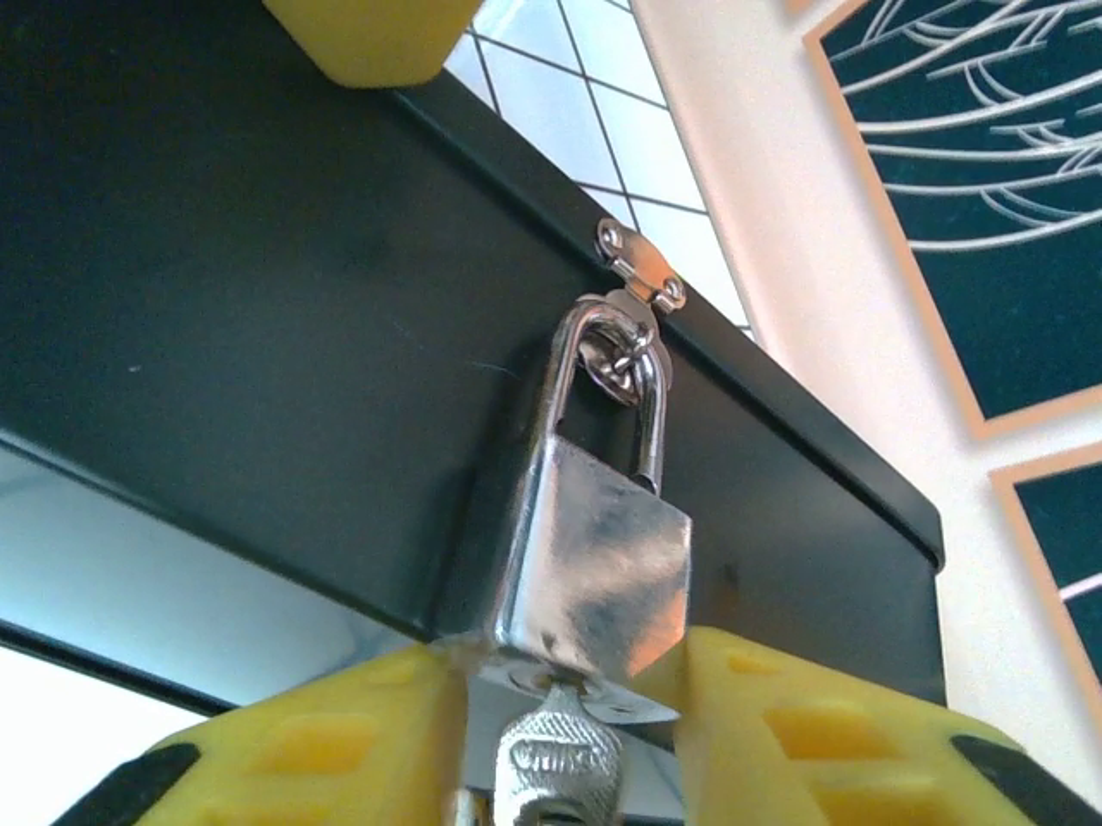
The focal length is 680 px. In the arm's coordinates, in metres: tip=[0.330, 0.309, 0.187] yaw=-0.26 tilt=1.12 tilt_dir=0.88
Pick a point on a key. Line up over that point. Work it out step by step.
Key: pixel (560, 759)
Where the gripper would land: (565, 671)
Error right in the image ~ -0.010 m
Error up in the image ~ -0.011 m
Image right, in the arm's axes = (cos(yaw), sin(yaw)) = (cos(-0.26), sin(-0.26)) = (0.966, -0.257)
Image up, in the arm's axes = (-sin(yaw), cos(yaw)) = (0.257, 0.966)
Move = error right * image right + error up * image up = -0.010 * (0.966, -0.257) + (-0.011) * (0.257, 0.966) = (-0.012, -0.008) m
Target = tip + move = (0.330, 0.309) + (-0.012, -0.008) = (0.318, 0.301) m
Length of the move = sqrt((-0.012)**2 + (-0.008)**2) = 0.014 m
Lined up to begin with (within 0.02 m)? 0.014 < 0.02, so yes
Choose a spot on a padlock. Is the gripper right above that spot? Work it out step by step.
Padlock: pixel (596, 560)
Where the gripper would land: (565, 671)
Error right in the image ~ -0.008 m (measured in the arm's xy plane; from this camera angle, the point appears right of the landing spot)
Error up in the image ~ 0.010 m
Image right, in the arm's axes = (cos(yaw), sin(yaw)) = (cos(-0.26), sin(-0.26)) = (0.966, -0.257)
Image up, in the arm's axes = (-sin(yaw), cos(yaw)) = (0.257, 0.966)
Move = error right * image right + error up * image up = -0.008 * (0.966, -0.257) + 0.010 * (0.257, 0.966) = (-0.005, 0.012) m
Target = tip + move = (0.330, 0.309) + (-0.005, 0.012) = (0.325, 0.321) m
Length of the move = sqrt((-0.005)**2 + 0.012**2) = 0.013 m
Lined up (within 0.02 m)? 0.013 < 0.02, so yes
